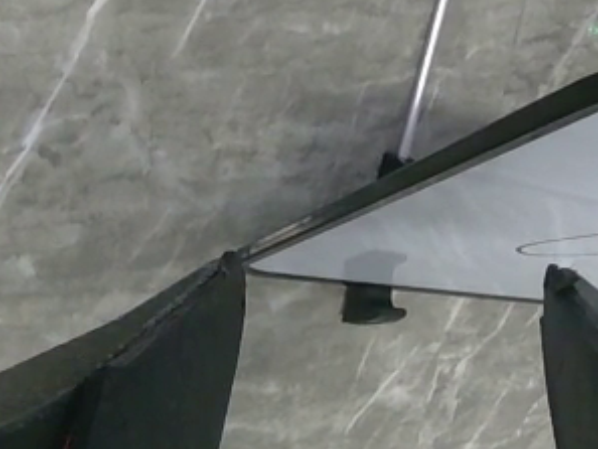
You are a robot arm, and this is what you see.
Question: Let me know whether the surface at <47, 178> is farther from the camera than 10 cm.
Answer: yes

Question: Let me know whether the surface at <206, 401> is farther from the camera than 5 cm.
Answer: yes

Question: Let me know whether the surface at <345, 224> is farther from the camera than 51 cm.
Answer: no

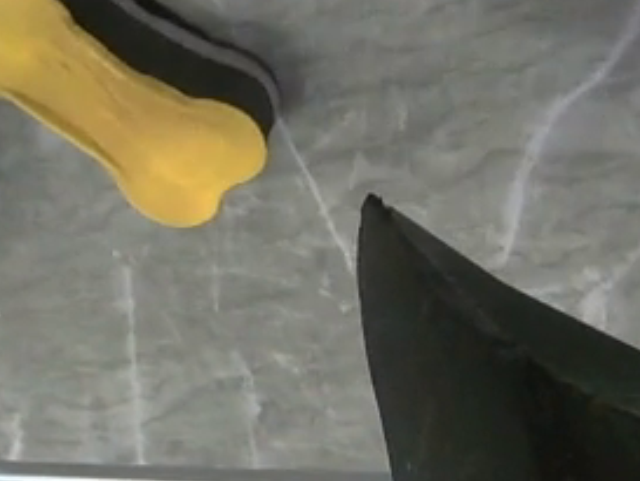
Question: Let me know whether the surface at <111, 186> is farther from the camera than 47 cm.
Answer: no

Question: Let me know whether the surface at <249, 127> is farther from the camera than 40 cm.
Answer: no

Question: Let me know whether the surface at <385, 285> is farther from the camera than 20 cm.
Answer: no

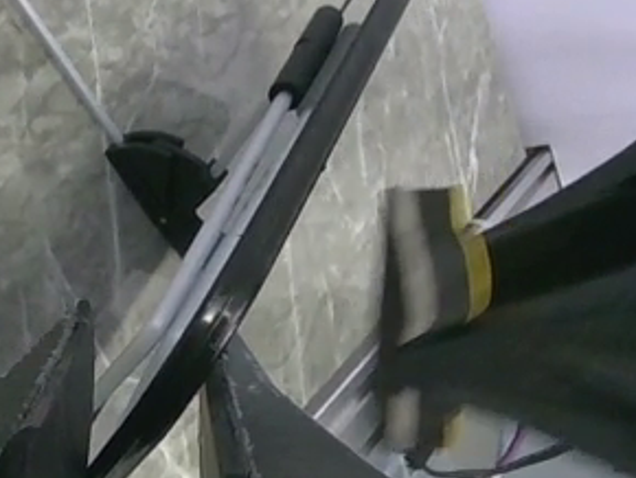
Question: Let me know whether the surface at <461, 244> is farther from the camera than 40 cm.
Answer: no

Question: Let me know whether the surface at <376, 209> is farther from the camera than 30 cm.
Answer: yes

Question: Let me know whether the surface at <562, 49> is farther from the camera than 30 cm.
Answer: yes

